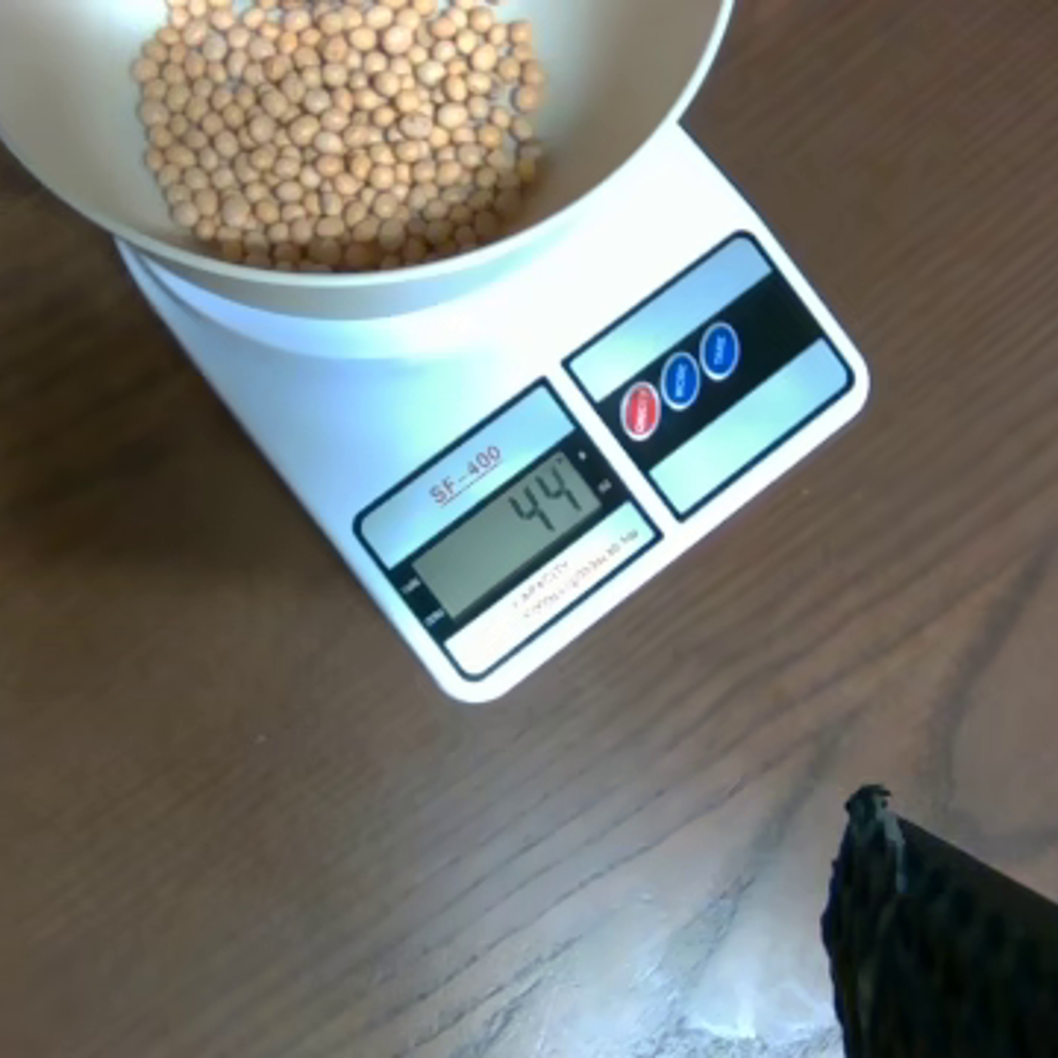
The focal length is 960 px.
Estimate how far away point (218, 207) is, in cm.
24.0
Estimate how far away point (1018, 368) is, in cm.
28.5
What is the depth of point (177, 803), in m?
0.26
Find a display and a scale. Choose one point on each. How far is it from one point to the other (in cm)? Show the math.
Display: at (545, 504), depth ≈ 25.9 cm
Scale: at (545, 424), depth ≈ 26.1 cm
Difference across the image ≈ 2.2 cm
Depth difference = 26.1 - 25.9 = 0.2 cm
Total distance = √(difference across the image² + depth difference²) = √(2.2² + 0.2²) = 2.2 cm
